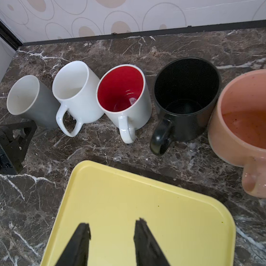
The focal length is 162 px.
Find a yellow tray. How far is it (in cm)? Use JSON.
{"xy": [130, 195], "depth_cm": 27.5}
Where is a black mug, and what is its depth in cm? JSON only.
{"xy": [185, 95], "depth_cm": 27.5}
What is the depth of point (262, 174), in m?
0.156
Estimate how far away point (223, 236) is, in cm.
21.3
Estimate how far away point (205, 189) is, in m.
0.242
